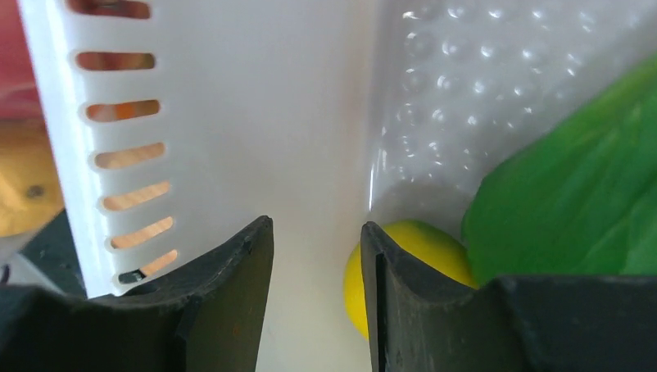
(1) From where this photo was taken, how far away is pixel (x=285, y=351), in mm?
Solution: 305
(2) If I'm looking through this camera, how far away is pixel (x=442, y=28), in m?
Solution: 0.177
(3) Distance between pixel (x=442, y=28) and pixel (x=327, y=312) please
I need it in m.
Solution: 0.209
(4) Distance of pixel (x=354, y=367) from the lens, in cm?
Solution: 27.8
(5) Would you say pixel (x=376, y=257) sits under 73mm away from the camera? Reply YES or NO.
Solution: NO
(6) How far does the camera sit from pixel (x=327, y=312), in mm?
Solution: 270
